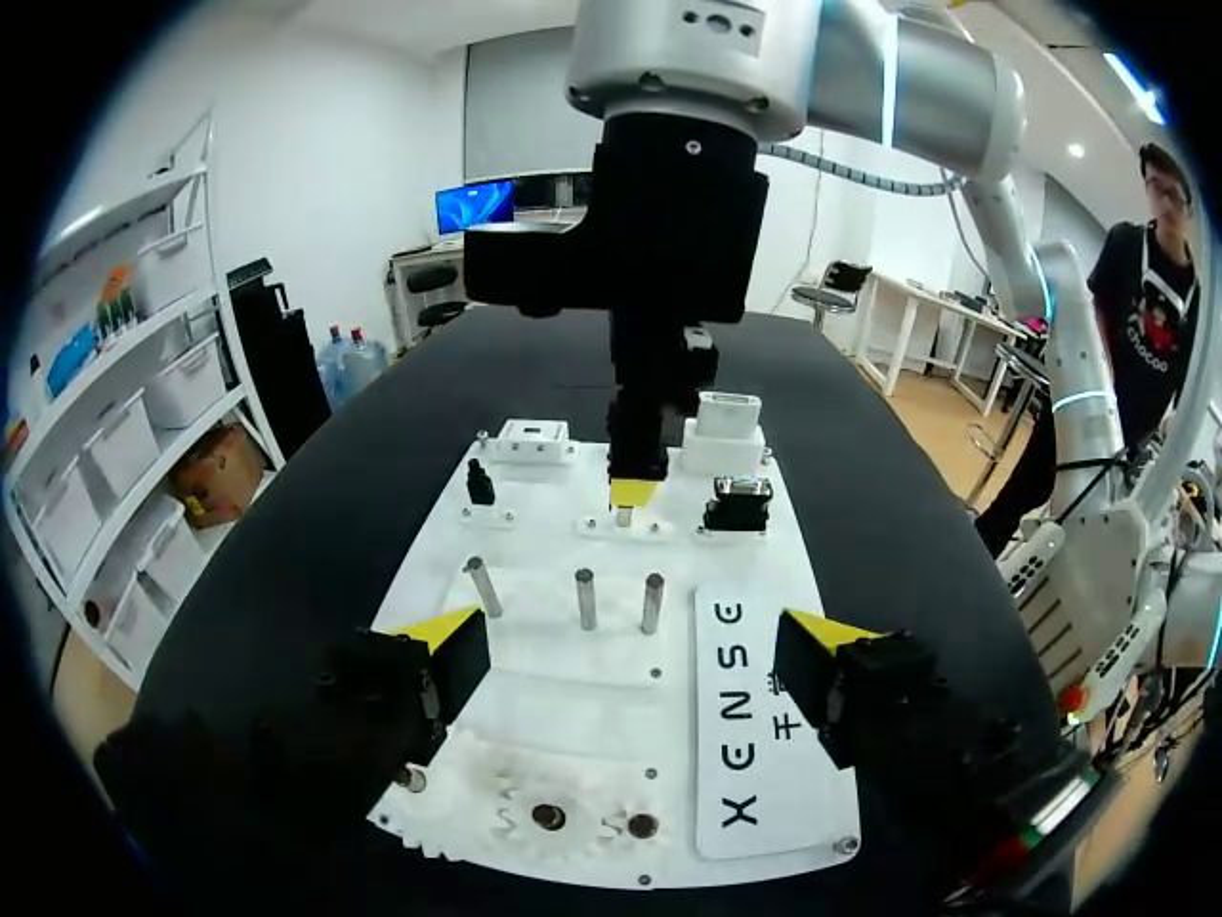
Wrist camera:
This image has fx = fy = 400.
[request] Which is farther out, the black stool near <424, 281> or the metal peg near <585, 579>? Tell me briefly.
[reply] Farther: the black stool
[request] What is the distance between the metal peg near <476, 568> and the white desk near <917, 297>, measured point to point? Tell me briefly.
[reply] 2.524 metres
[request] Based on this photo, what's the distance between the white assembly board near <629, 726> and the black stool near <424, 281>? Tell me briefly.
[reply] Estimated: 2.336 metres.
